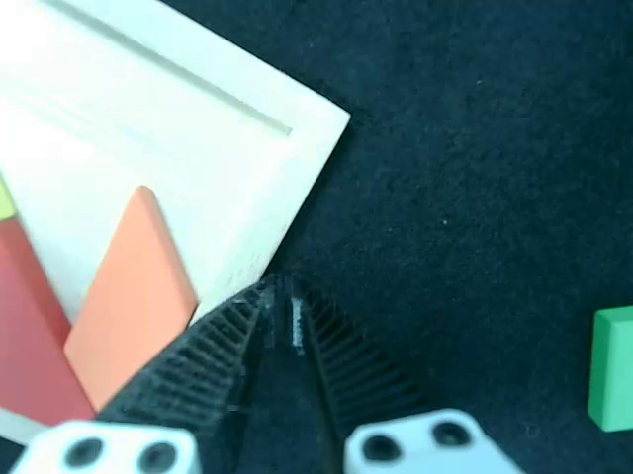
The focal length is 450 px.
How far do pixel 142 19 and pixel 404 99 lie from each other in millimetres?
63

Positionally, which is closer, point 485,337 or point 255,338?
point 255,338

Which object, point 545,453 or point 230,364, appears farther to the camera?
point 545,453

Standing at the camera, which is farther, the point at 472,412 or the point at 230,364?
the point at 472,412

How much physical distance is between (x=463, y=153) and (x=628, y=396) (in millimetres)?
81

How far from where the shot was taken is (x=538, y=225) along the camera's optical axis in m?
0.118

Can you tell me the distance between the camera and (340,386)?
0.088 metres

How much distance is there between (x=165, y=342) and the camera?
120 millimetres

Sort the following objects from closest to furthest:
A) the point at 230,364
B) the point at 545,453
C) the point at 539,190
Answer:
the point at 230,364 → the point at 539,190 → the point at 545,453

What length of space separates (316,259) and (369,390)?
4.0cm

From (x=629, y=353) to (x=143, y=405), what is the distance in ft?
0.393

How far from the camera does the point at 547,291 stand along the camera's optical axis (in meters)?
0.123

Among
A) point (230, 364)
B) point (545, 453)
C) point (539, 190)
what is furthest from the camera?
point (545, 453)

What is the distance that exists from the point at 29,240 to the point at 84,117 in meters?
0.036

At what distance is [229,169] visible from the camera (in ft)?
0.366

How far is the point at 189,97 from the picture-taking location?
10.7 cm

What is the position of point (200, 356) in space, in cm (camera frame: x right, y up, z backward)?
(-2.3, -2.6, -9.4)

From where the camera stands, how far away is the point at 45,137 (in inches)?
4.31

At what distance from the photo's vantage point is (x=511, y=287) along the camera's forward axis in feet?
0.401

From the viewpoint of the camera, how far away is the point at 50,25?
10.3 centimetres

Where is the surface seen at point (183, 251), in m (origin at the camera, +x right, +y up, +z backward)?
(-0.033, -0.006, -0.117)

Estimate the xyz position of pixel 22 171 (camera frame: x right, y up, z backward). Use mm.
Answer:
(-72, 15, -112)
